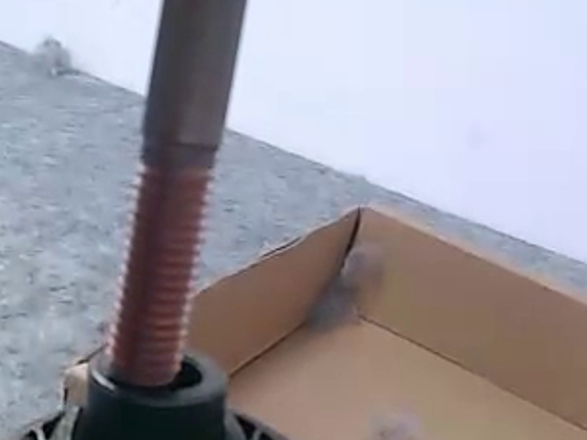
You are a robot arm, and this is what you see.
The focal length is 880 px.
Prompt: Give me the range from the camera to pixel column 333, row 329.
Response: Roughly 11.9 inches.

Prompt: What distance separates pixel column 100, row 116 from the camera?
Response: Roughly 17.9 inches.

Prompt: Along the viewing direction, how far away is pixel column 384, row 63?
Response: Roughly 17.0 inches.

Prompt: Which is closer: pixel column 42, row 292, pixel column 8, row 165?
Response: Pixel column 42, row 292.

Prompt: How far away from the viewer does pixel column 566, row 79 sit?
Response: Roughly 15.7 inches.

Prompt: Compute the depth of pixel column 423, row 141 in camera coordinates.
Response: Roughly 17.1 inches.

